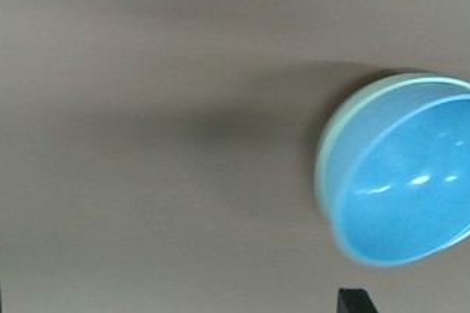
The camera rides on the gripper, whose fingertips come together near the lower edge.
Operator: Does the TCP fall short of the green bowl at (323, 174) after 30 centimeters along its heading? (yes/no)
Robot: No.
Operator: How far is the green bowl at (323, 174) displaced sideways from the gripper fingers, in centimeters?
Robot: Right: 8.6 centimeters.
